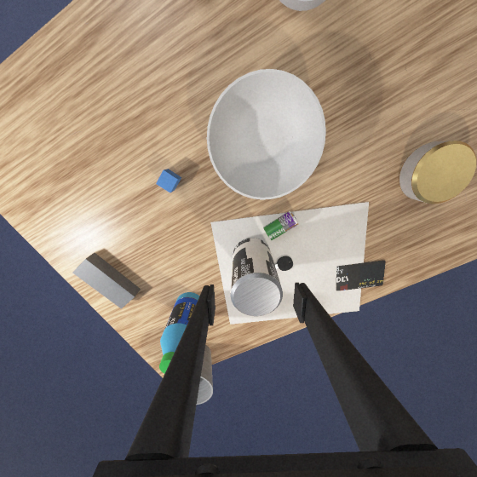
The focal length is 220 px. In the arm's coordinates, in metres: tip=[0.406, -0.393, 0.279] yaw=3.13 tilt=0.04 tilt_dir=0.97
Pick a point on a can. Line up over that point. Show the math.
Can: pixel (255, 278)
Spot straight below the gripper: (244, 202)
Error right in the picture ≈ 0.009 m
Error up in the picture ≈ -0.066 m
Picture right, in the arm's axes = (cos(yaw), sin(yaw)) = (cos(3.13), sin(3.13)) = (-1.000, 0.012)
Picture up, in the arm's axes = (-sin(yaw), cos(yaw)) = (-0.012, -1.000)
Move = error right × picture right + error up × picture up = 0.009 × (-1.000, 0.012) + (-0.066) × (-0.012, -1.000) = (-0.008, 0.066) m
Target = tip + move = (0.406, -0.393) + (-0.008, 0.066) = (0.398, -0.327) m
Distance to move = √((-0.008)² + 0.066²) = 0.066 m
Lined up already (within 0.02 m)? 0.066 ≥ 0.02, so no
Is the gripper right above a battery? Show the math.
Battery: pixel (280, 225)
Spot straight below the gripper: (244, 202)
Error right in the picture ≈ 0.054 m
Error up in the picture ≈ -0.031 m
Picture right, in the arm's axes = (cos(yaw), sin(yaw)) = (cos(3.13), sin(3.13)) = (-1.000, 0.012)
Picture up, in the arm's axes = (-sin(yaw), cos(yaw)) = (-0.012, -1.000)
Move = error right × picture right + error up × picture up = 0.054 × (-1.000, 0.012) + (-0.031) × (-0.012, -1.000) = (-0.054, 0.032) m
Target = tip + move = (0.406, -0.393) + (-0.054, 0.032) = (0.352, -0.361) m
Distance to move = √((-0.054)² + 0.032²) = 0.063 m
Lined up (within 0.02 m)? 0.063 ≥ 0.02, so no
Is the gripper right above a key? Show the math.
Key: pixel (284, 263)
Spot straight below the gripper: (244, 202)
Error right in the picture ≈ 0.070 m
Error up in the picture ≈ -0.111 m
Picture right, in the arm's axes = (cos(yaw), sin(yaw)) = (cos(3.13), sin(3.13)) = (-1.000, 0.012)
Picture up, in the arm's axes = (-sin(yaw), cos(yaw)) = (-0.012, -1.000)
Move = error right × picture right + error up × picture up = 0.070 × (-1.000, 0.012) + (-0.111) × (-0.012, -1.000) = (-0.069, 0.112) m
Target = tip + move = (0.406, -0.393) + (-0.069, 0.112) = (0.337, -0.281) m
Distance to move = √((-0.069)² + 0.112²) = 0.132 m
Lined up (within 0.02 m)? 0.132 ≥ 0.02, so no
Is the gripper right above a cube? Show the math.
Cube: pixel (169, 181)
Spot straight below the gripper: (244, 202)
Error right in the picture ≈ -0.109 m
Error up in the picture ≈ 0.038 m
Picture right, in the arm's axes = (cos(yaw), sin(yaw)) = (cos(3.13), sin(3.13)) = (-1.000, 0.012)
Picture up, in the arm's axes = (-sin(yaw), cos(yaw)) = (-0.012, -1.000)
Move = error right × picture right + error up × picture up = -0.109 × (-1.000, 0.012) + 0.038 × (-0.012, -1.000) = (0.109, -0.039) m
Target = tip + move = (0.406, -0.393) + (0.109, -0.039) = (0.515, -0.432) m
Distance to move = √(0.109² + (-0.039)²) = 0.116 m
Lined up (within 0.02 m)? 0.116 ≥ 0.02, so no
